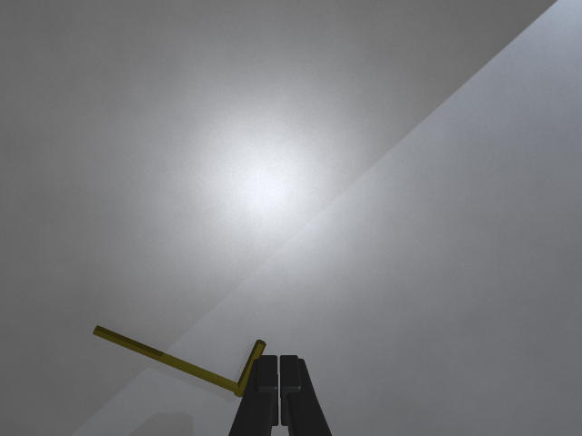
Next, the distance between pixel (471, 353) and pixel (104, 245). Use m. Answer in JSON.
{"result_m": 0.155}

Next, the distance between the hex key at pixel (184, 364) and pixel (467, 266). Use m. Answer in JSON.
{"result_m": 0.120}

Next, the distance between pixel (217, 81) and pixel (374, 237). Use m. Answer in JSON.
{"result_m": 0.085}

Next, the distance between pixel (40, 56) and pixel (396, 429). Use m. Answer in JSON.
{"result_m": 0.206}

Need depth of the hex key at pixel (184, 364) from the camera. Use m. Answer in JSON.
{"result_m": 0.168}

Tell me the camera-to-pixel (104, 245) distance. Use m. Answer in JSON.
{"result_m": 0.164}

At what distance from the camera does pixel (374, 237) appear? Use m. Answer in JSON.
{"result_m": 0.165}

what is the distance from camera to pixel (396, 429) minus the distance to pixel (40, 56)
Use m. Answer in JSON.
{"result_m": 0.024}

